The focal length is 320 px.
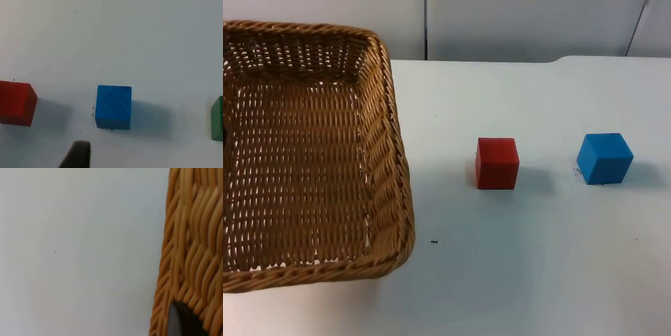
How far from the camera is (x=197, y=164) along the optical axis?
17.82 inches

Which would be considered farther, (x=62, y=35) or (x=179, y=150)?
(x=62, y=35)

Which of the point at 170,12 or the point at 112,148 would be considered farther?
the point at 170,12

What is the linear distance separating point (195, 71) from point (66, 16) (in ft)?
0.810

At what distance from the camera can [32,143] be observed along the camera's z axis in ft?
1.554

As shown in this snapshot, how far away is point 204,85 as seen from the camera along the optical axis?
19.94 inches

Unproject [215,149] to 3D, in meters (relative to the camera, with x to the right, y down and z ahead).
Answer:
(0.147, 0.093, 0.461)

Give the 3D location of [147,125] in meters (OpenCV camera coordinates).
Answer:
(0.054, 0.063, 0.480)

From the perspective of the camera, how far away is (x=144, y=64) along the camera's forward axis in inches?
20.72

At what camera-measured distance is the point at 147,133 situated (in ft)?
1.557

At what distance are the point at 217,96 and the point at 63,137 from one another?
24.4 cm

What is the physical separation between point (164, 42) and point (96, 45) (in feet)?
0.381

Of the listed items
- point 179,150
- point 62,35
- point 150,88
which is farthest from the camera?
point 62,35

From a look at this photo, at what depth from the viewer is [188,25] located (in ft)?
1.830

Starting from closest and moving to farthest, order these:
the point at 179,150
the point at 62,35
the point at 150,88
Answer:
the point at 179,150, the point at 150,88, the point at 62,35

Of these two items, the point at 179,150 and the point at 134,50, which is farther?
the point at 134,50

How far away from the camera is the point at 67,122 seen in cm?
48.6

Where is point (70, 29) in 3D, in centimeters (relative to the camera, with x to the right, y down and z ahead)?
(-7.3, -9.8, 56.4)

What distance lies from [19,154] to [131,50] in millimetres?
244

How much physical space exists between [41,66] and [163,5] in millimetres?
244

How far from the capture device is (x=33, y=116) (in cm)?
49.2

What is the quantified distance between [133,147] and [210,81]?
164 millimetres

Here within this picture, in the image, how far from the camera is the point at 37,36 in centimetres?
55.8
